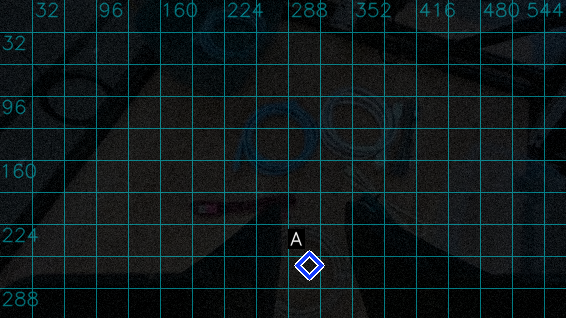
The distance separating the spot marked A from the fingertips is 13.8 inches.
